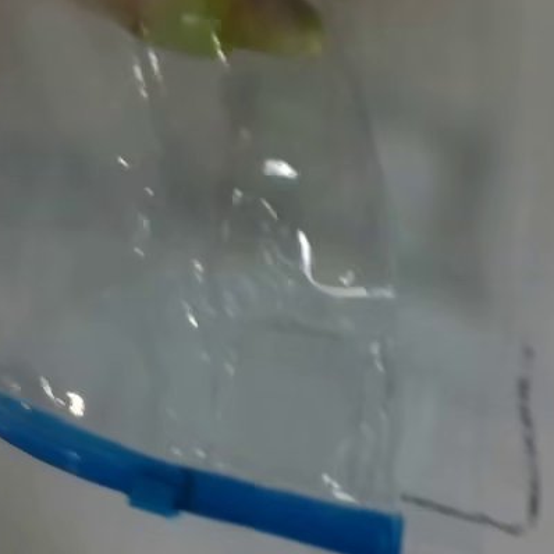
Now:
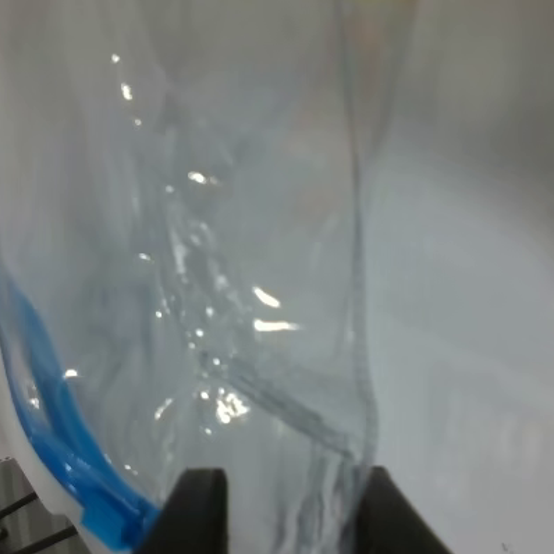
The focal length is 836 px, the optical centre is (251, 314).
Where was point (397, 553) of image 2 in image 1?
on the gripper
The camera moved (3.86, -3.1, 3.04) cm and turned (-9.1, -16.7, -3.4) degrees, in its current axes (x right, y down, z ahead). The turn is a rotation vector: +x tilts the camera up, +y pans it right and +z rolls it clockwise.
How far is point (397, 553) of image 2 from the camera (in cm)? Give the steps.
In image 1: it moves with the camera, so can't triangulate
Depth by eye ~ 9.9 cm
